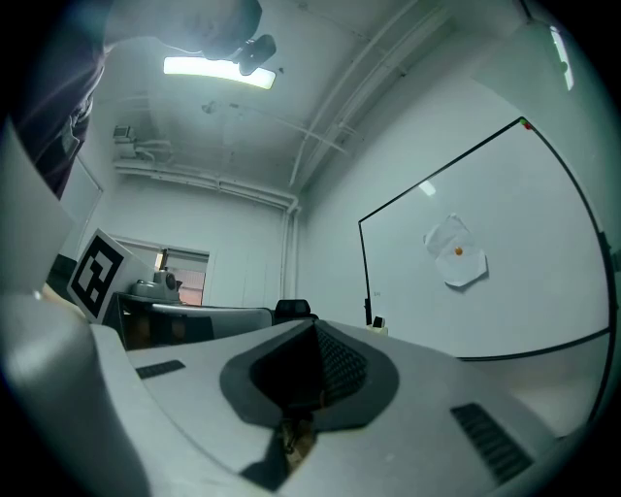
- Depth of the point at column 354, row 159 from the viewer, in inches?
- 70.6 in
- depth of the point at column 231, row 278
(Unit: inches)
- 75.8 in
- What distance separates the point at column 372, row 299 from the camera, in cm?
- 86.1 cm
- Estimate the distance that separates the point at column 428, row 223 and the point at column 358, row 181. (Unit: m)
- 1.237 m
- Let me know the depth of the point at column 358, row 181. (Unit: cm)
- 166.1 cm
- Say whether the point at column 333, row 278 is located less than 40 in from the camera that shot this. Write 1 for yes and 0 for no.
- 0
